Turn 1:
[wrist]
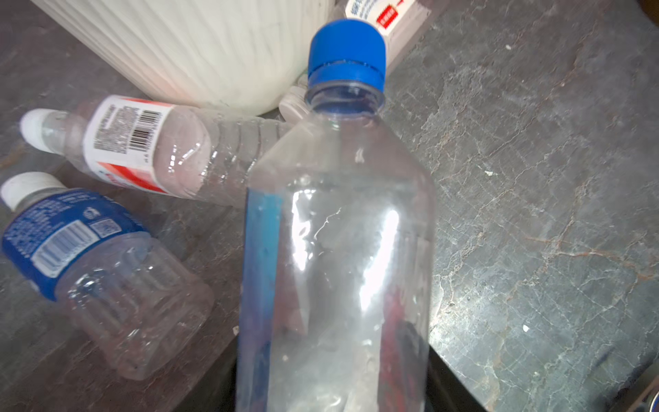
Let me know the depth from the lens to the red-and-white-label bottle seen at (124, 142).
About 6.0 inches
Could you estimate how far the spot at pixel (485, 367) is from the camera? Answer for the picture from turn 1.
About 7.2 inches
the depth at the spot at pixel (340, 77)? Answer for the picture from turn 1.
About 3.1 inches
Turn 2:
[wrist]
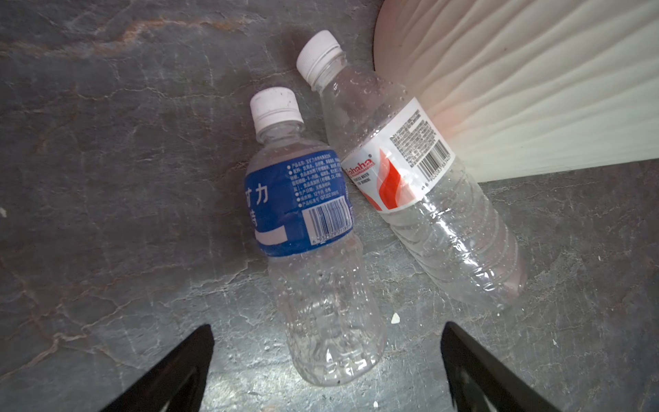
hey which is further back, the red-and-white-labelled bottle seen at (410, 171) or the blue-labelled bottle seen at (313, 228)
The red-and-white-labelled bottle
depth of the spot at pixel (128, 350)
About 5.5 inches
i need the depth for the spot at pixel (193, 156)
About 6.4 inches
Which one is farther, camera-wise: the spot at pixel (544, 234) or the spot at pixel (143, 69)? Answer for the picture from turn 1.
The spot at pixel (544, 234)
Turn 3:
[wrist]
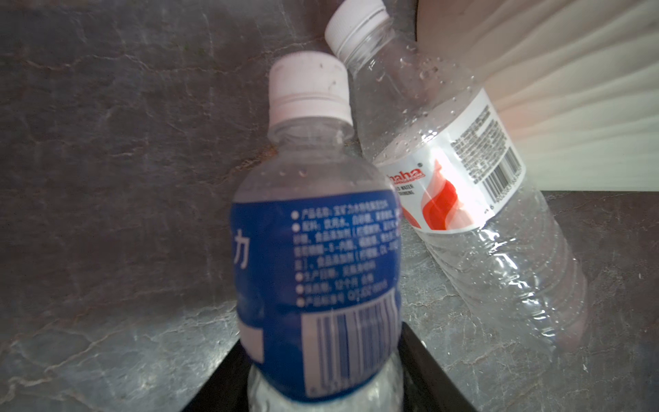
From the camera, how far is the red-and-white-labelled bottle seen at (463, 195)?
About 4.5 inches
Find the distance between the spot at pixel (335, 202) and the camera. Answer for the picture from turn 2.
About 5.0 inches
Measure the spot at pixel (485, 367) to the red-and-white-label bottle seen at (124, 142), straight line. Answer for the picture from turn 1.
About 12.0 inches
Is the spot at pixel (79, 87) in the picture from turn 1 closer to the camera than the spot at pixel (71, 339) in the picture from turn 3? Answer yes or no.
No
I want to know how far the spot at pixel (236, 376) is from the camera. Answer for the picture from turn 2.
About 6.2 inches
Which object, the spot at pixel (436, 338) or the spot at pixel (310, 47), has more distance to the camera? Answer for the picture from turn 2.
The spot at pixel (436, 338)
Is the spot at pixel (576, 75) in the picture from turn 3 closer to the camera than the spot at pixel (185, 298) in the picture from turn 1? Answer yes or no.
Yes
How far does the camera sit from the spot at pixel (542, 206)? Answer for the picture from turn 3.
About 5.1 inches
